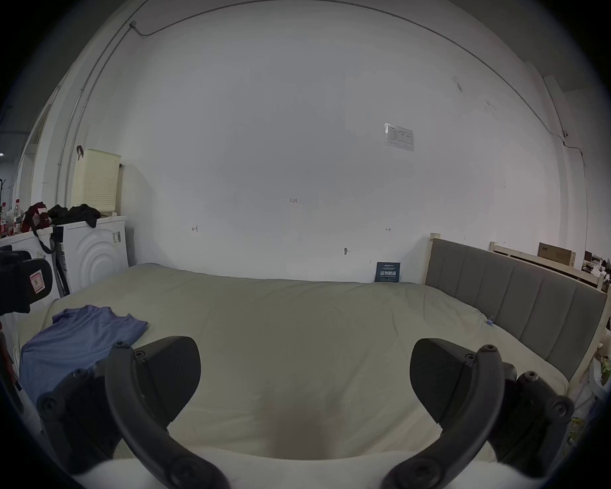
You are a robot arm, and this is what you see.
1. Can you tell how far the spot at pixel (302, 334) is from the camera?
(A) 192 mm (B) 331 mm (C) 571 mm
C
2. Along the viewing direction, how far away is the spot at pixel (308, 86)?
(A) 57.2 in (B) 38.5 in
B
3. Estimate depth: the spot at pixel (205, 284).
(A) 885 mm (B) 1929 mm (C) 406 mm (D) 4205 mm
A
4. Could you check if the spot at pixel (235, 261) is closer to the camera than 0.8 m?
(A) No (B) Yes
A
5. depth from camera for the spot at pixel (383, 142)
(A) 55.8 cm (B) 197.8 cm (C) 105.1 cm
C
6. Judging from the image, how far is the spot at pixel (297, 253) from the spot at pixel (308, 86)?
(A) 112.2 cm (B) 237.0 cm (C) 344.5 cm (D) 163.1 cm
A
